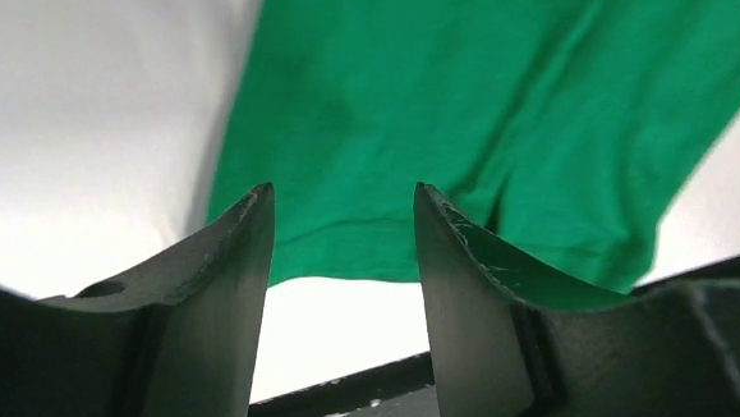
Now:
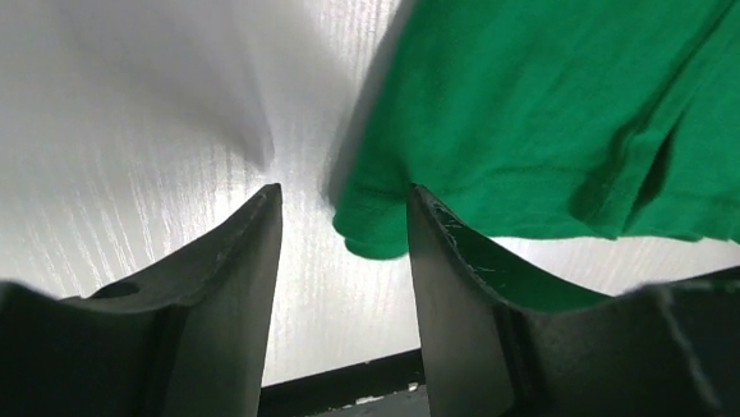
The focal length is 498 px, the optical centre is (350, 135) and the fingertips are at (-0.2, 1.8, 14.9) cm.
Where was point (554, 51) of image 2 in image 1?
[370, 126]
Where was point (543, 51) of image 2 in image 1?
[359, 127]
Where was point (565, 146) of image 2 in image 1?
[403, 202]
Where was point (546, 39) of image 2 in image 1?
[359, 117]
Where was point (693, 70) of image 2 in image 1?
[508, 141]
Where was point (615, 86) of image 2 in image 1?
[438, 153]
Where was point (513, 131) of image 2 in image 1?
[345, 190]
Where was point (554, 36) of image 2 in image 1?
[367, 114]
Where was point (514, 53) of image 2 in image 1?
[329, 131]
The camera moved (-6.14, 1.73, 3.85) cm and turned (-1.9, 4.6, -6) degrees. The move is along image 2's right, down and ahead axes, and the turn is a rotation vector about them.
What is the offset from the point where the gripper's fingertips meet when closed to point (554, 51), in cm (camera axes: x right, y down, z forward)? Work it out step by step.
Same point in image 1: (370, 126)
Lens distortion: small
Corrected for the turn = (370, 126) rotated by (1.9, -4.6, 6) degrees = (332, 110)
Shift in x = 332 - 554 = -222 px
Pixels from centre = 332 - 350 = -18 px
Depth = (focal length * move right - pixels from centre * move ahead) / shift = (498 * (-6.14) - (-18) * 3.85) / (-222) = (-3057.72 - (-69.3)) / (-222) = -2988.42 / (-222) = 13.5 cm
Right of the camera = (x - centre x) * depth / focal length = (554 - 350) * 13.5 / 498 = 5.5 cm
Down from the camera = (y - centre y) * depth / focal length = (51 - 135) * 13.5 / 498 = -2.3 cm
Offset = (right, down, depth) - fingertips = (5.5, -2.3, 13.5) - (-0.2, 1.8, 14.9) = (5.7, -4.1, -1.4) cm
Would closing now pinch that exact spot? no
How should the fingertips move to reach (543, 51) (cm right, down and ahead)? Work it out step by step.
Same point in image 1: (359, 127)
Lens distortion: small
Corrected for the turn = (359, 127) rotated by (1.9, -4.6, 6) degrees = (321, 109)
Shift in x = 321 - 543 = -222 px
Pixels from centre = 321 - 350 = -29 px
Depth = (focal length * move right - pixels from centre * move ahead) / shift = (498 * (-6.14) - (-29) * 3.85) / (-222) = (-3057.72 - (-111.65)) / (-222) = -2946.07 / (-222) = 13.3 cm
Right of the camera = (x - centre x) * depth / focal length = (543 - 350) * 13.3 / 498 = 5.2 cm
Down from the camera = (y - centre y) * depth / focal length = (51 - 135) * 13.3 / 498 = -2.2 cm
Offset = (right, down, depth) - fingertips = (5.2, -2.2, 13.3) - (-0.2, 1.8, 14.9) = (5.4, -4.0, -1.6) cm
Would closing now pinch that exact spot? no
